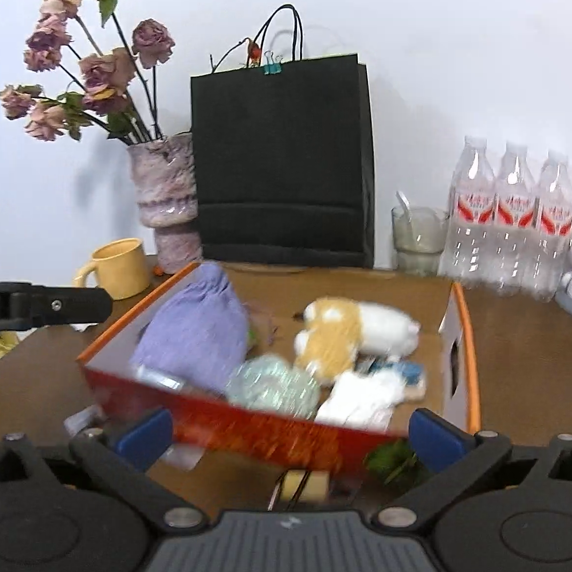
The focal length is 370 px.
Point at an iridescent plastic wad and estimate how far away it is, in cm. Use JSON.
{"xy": [272, 383], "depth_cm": 27.7}
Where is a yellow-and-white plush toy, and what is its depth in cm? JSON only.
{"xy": [355, 329], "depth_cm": 35.1}
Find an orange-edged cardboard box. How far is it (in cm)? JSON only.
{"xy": [462, 314], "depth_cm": 31.3}
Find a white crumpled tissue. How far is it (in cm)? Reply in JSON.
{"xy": [365, 393], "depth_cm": 27.9}
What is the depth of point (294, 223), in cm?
48.6
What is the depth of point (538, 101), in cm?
35.8
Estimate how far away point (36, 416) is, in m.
0.332
